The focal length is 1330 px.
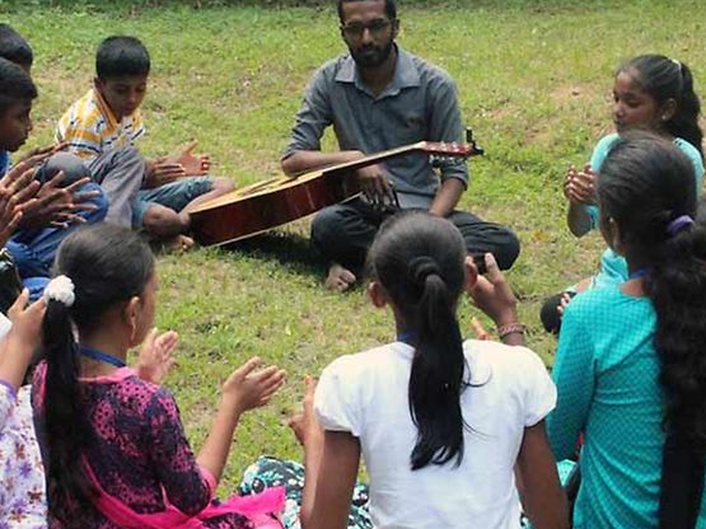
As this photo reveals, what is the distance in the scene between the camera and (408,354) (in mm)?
3294

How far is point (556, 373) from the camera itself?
364 cm

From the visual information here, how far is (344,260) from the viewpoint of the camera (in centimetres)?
662

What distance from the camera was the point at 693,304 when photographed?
11.2 ft

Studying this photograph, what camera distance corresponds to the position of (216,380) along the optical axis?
531 cm

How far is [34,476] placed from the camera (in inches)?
157

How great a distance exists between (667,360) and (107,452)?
1.45 m

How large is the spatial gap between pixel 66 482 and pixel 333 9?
10613 mm

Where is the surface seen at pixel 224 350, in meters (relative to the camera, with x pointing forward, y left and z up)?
(5.63, 0.55, -0.36)

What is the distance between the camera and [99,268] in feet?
11.0

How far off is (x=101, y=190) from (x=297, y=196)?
3.20 ft

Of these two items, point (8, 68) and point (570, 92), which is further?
point (570, 92)

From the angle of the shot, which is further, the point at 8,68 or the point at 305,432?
the point at 8,68

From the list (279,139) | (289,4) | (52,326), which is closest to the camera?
(52,326)

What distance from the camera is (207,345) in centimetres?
567

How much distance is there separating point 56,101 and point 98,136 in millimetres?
3205

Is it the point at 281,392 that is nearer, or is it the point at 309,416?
the point at 309,416

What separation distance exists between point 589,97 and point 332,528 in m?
6.58

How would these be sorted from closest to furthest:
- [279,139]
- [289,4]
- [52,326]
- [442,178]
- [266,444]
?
[52,326] < [266,444] < [442,178] < [279,139] < [289,4]

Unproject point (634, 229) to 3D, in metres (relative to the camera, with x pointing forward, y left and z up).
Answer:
(3.55, -0.74, 0.09)

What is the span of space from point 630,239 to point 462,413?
0.69 m

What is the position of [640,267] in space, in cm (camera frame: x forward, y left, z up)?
(357, -76, -1)

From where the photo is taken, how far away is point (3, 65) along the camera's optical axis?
17.3 feet
